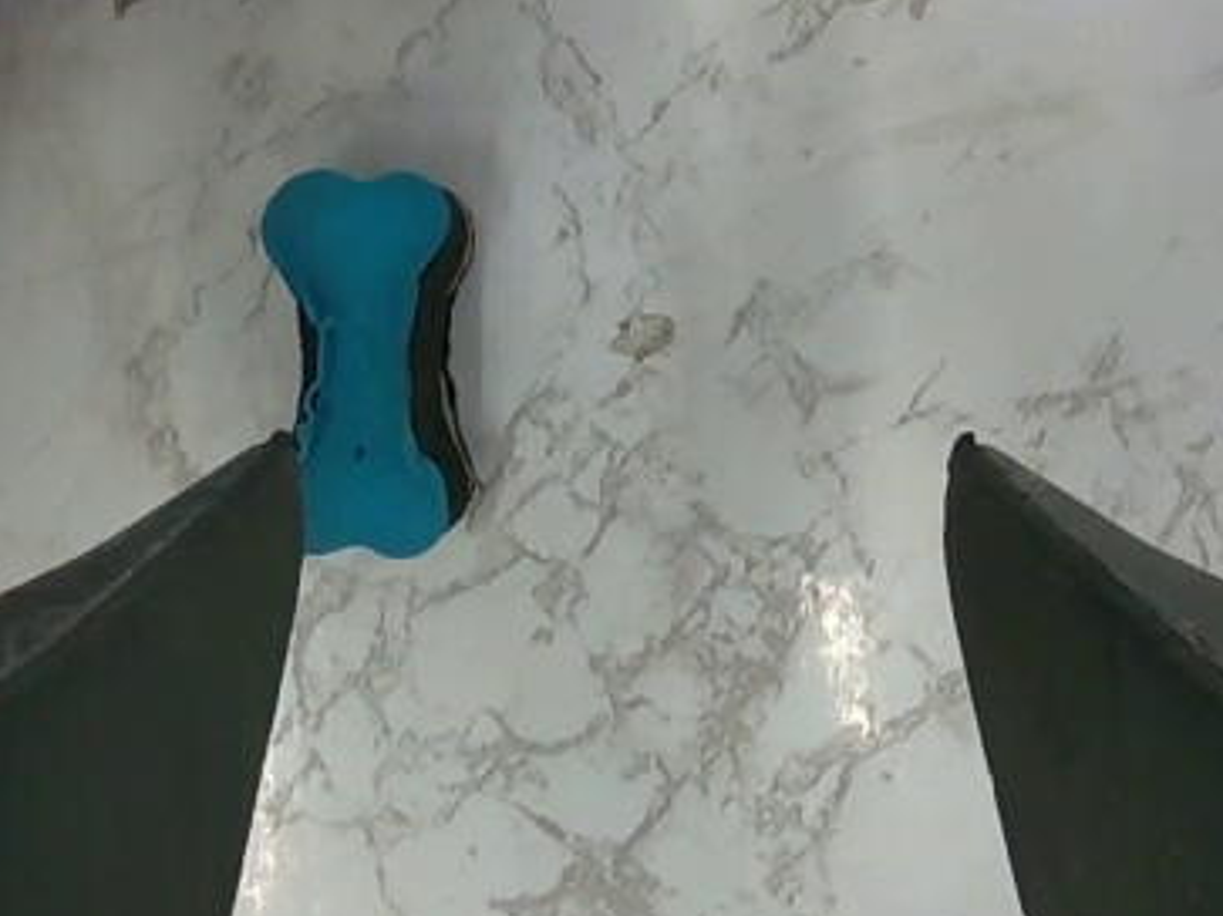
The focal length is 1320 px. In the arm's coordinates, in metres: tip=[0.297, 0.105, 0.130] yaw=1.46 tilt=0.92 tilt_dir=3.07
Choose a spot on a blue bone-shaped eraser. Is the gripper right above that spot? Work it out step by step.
Blue bone-shaped eraser: at (372, 358)
Where the gripper would land: (655, 426)
Gap right in the image ~ -0.053 m
Gap up in the image ~ 0.014 m
Image right, in the arm's axes = (cos(yaw), sin(yaw)) = (cos(1.46), sin(1.46)) = (0.111, 0.994)
Image up, in the arm's axes = (-sin(yaw), cos(yaw)) = (-0.994, 0.111)
Move = gap right * image right + gap up * image up = -0.053 * (0.111, 0.994) + 0.014 * (-0.994, 0.111) = (-0.020, -0.051) m
Goal = tip + move = (0.297, 0.105) + (-0.020, -0.051) = (0.277, 0.054) m
Length of the move = sqrt((-0.020)**2 + (-0.051)**2) = 0.055 m
Lined up (within 0.02 m)? 0.055 >= 0.02, so no
